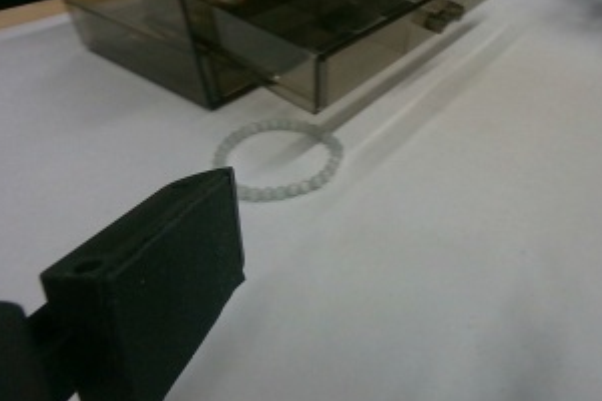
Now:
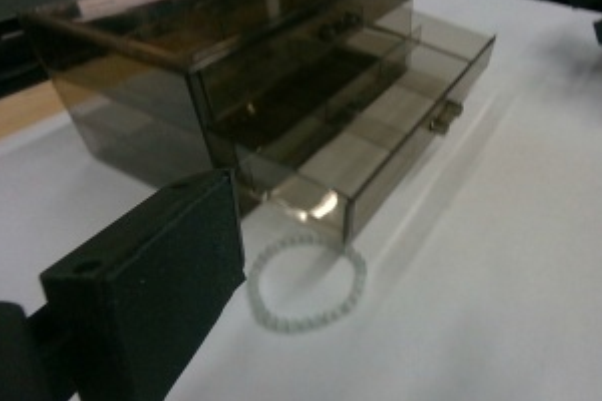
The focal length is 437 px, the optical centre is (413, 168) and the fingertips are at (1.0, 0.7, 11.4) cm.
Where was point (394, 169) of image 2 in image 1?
[379, 50]
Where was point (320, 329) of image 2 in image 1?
[283, 200]
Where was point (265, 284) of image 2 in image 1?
[234, 159]
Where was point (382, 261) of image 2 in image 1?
[361, 150]
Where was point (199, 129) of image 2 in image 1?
out of view
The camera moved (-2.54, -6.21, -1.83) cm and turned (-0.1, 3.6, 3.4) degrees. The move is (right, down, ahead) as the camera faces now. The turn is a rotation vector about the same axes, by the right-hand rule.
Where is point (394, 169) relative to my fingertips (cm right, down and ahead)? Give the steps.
In image 1: (379, 50)
Lens distortion: small
With the camera's turn undone = (379, 50) rotated by (0.1, -3.6, -3.4) degrees = (344, 51)
Shift in y = 51 - 169 = -118 px
Pixels from centre = 51 - 168 = -117 px
Depth = (focal length * move down - pixels from centre * move ahead) / shift = (437 * (-6.21) - (-117) * (-1.83)) / (-118) = (-2713.77 - 214.11) / (-118) = -2927.88 / (-118) = 24.8 cm
Right of the camera = (x - centre x) * depth / focal length = (394 - 413) * 24.8 / 437 = -1.1 cm
Down from the camera = (y - centre y) * depth / focal length = (169 - 168) * 24.8 / 437 = 0.1 cm
Offset = (right, down, depth) - fingertips = (-1.1, 0.1, 24.8) - (1.0, 0.7, 11.4) = (-2.1, -0.6, 13.4) cm
Would closing now pinch that exact spot? no
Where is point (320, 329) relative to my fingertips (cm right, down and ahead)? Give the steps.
In image 1: (283, 200)
Lens distortion: small
With the camera's turn undone = (283, 200) rotated by (0.1, -3.6, -3.4) degrees = (255, 209)
Shift in y = 209 - 329 = -120 px
Pixels from centre = 209 - 168 = 41 px
Depth = (focal length * move down - pixels from centre * move ahead) / shift = (437 * (-6.21) - 41 * (-1.83)) / (-120) = (-2713.77 - (-75.03)) / (-120) = -2638.74 / (-120) = 22.0 cm
Right of the camera = (x - centre x) * depth / focal length = (320 - 413) * 22.0 / 437 = -4.7 cm
Down from the camera = (y - centre y) * depth / focal length = (329 - 168) * 22.0 / 437 = 8.1 cm
Offset = (right, down, depth) - fingertips = (-4.7, 8.1, 22.0) - (1.0, 0.7, 11.4) = (-5.7, 7.4, 10.6) cm
Would closing now pinch that exact spot? no
